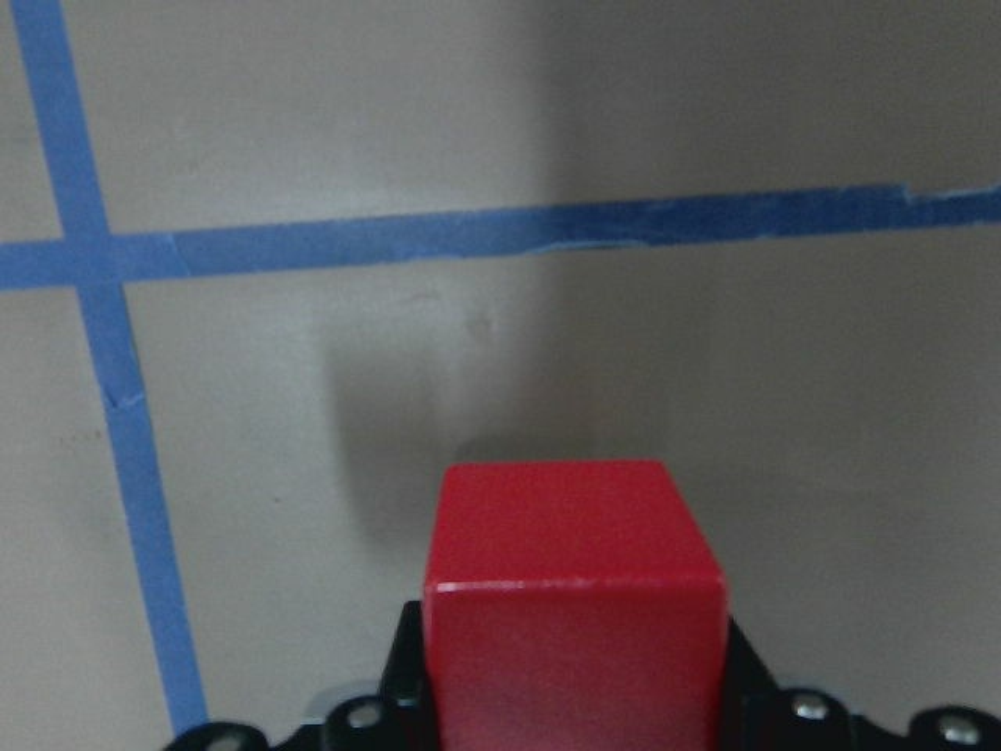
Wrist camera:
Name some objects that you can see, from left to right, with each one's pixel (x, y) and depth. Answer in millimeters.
blue tape: [85, 258]; 156 mm
blue tape: [127, 258]; 157 mm

